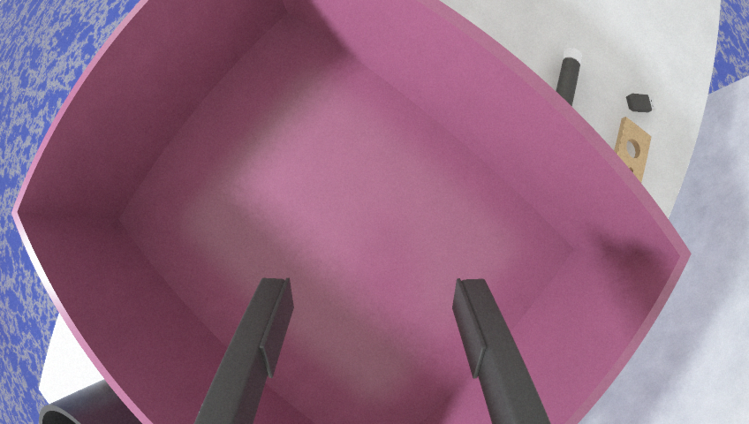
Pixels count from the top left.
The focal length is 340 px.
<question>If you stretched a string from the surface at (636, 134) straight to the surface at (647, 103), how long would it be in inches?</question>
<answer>1.9</answer>
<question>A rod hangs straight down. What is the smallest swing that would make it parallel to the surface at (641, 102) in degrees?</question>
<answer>90</answer>
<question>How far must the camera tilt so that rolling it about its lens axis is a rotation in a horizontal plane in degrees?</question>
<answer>4</answer>
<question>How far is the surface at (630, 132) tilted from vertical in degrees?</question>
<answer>90</answer>
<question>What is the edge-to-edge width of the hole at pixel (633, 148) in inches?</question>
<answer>0.8</answer>
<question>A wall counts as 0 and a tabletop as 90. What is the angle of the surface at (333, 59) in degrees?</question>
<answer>90</answer>
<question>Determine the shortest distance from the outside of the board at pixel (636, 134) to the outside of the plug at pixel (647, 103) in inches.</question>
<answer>0.6</answer>
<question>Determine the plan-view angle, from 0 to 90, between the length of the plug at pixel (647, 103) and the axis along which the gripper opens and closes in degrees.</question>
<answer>6</answer>
